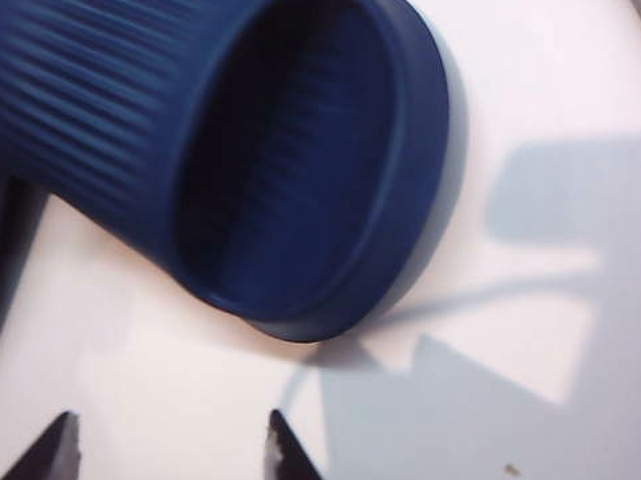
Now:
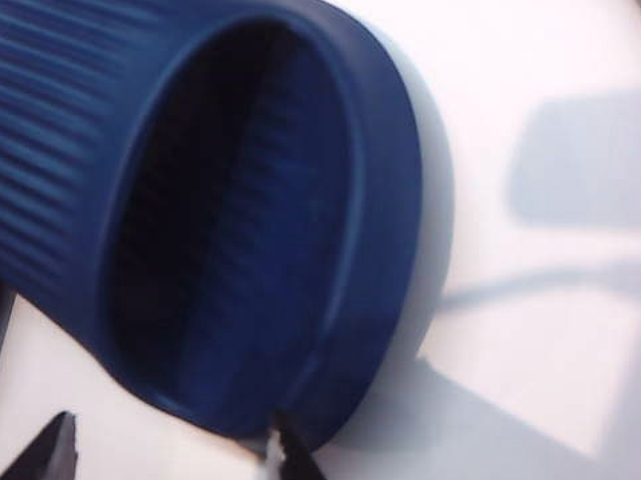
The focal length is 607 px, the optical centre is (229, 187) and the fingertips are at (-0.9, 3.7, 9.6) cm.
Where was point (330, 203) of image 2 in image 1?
[370, 139]
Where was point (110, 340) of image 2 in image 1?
[174, 243]
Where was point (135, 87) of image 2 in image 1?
[211, 31]
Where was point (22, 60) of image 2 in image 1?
[104, 4]
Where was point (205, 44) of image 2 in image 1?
out of view
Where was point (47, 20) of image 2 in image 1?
out of view
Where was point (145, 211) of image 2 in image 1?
[206, 140]
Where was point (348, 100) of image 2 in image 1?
[393, 51]
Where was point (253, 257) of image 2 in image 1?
[294, 184]
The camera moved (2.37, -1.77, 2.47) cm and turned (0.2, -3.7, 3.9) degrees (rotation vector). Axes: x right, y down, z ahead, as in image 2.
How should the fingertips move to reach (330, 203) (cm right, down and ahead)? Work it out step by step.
Same point in image 1: (370, 139)
Lens distortion: small
Corrected for the turn = (370, 139) rotated by (-0.2, 3.7, -3.9) degrees = (408, 129)
Parallax in x = 408 − 330 = 78 px
Pixels from centre = 408 − 229 = 179 px
Depth = (focal length × move right − pixels from centre × move ahead) / parallax = (607 × 2.37 − 179 × 2.47) / 78 = (1438.59 − 442.13) / 78 = 996.46 / 78 = 12.8 cm
Right of the camera = (x − centre x) × depth / focal length = (330 − 229) × 12.8 / 607 = 2.1 cm
Down from the camera = (y − centre y) × depth / focal length = (203 − 187) × 12.8 / 607 = 0.3 cm
Offset = (right, down, depth) − fingertips = (2.1, 0.3, 12.8) − (-0.9, 3.7, 9.6) = (3.0, -3.4, 3.2) cm
Between the fingers? no
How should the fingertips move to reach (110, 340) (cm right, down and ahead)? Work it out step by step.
Same point in image 1: (174, 243)
Lens distortion: small
Corrected for the turn = (174, 243) rotated by (-0.2, 3.7, -3.9) degrees = (217, 247)
Parallax in x = 217 − 110 = 107 px
Pixels from centre = 217 − 229 = -12 px
Depth = (focal length × move right − pixels from centre × move ahead) / parallax = (607 × 2.37 − (-12) × 2.47) / 107 = (1438.59 − (-29.64)) / 107 = 1468.23 / 107 = 13.7 cm
Right of the camera = (x − centre x) × depth / focal length = (110 − 229) × 13.7 / 607 = -2.7 cm
Down from the camera = (y − centre y) × depth / focal length = (340 − 187) × 13.7 / 607 = 3.5 cm
Offset = (right, down, depth) − fingertips = (-2.7, 3.5, 13.7) − (-0.9, 3.7, 9.6) = (-1.8, -0.2, 4.1) cm
Between the fingers? no
